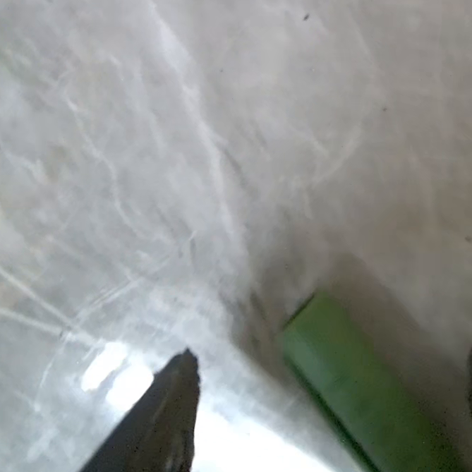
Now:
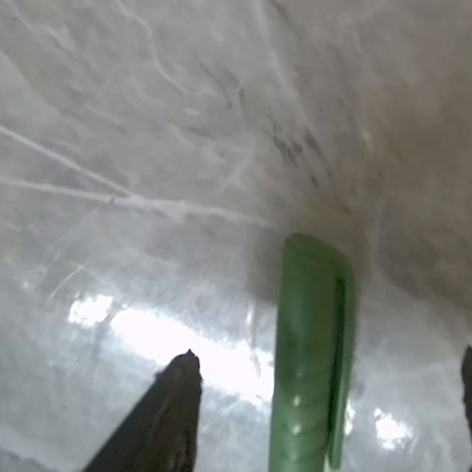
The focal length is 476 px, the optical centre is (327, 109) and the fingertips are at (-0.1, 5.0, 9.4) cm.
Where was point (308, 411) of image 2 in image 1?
out of view
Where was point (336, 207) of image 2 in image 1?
[275, 372]
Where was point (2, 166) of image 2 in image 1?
out of view
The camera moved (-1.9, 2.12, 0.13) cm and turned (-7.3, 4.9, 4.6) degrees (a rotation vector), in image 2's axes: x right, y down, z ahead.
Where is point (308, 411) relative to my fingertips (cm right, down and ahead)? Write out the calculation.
In image 1: out of view, so can't triangulate
Depth by eye ≈ 10.6 cm
Right of the camera ≈ -0.4 cm
Down from the camera ≈ 6.3 cm
Offset = (right, down, depth) − fingertips = (-0.4, 6.3, 10.6) − (-0.1, 5.0, 9.4) = (-0.3, 1.3, 1.2) cm
Between the fingers? maybe
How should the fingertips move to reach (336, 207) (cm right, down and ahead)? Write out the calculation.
In image 1: (275, 372)
Lens distortion: small, but non-square pixels can throw off triangulation
Depth by eye ≈ 11.0 cm
Right of the camera ≈ 0.2 cm
Down from the camera ≈ 2.1 cm
Offset = (right, down, depth) − fingertips = (0.2, 2.1, 11.0) − (-0.1, 5.0, 9.4) = (0.3, -2.9, 1.6) cm
Between the fingers? no
